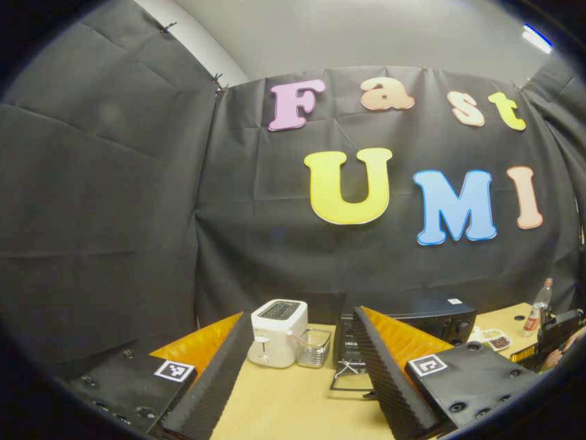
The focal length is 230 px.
Input: Can you tell how far the white toaster @ (277, 330) is from the camera?
Output: About 474 mm.
Input: Of point (406, 329) and point (379, 148), which sits deeper in the scene?
Output: Farther: point (379, 148)
Input: What's the camera's distance to point (438, 302)?
Output: Depth: 472 mm.
Input: Say the depth of point (473, 153).
Output: Point (473, 153) sits about 683 mm away.
Input: farther from camera: point (210, 345) or point (411, 121)?
Output: The more distant is point (411, 121).
